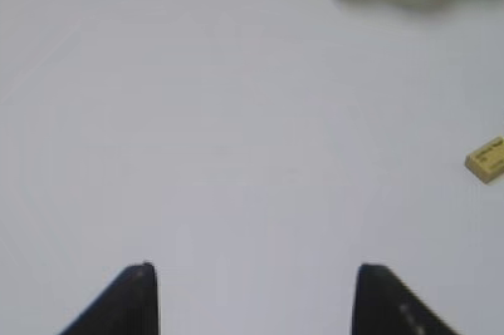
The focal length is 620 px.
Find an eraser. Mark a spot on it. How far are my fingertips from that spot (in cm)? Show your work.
Where the fingertips would meet: at (251, 307), depth ≈ 12.0 cm
Eraser: at (490, 159), depth ≈ 42.8 cm
Forward = object depth - fingertip depth = 42.8 - 12.0 = 30.8 cm
Right of the fingertips ≈ 17.0 cm
Down from the fingertips ≈ -2.1 cm
Straight-line distance = sqrt(forward^2 + right^2 + down^2) = sqrt(30.8^2 + 17.0^2 + (-2.1)^2) = 35.2 cm
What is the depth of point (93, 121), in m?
0.480
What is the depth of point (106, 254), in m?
0.400
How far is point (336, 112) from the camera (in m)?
0.478
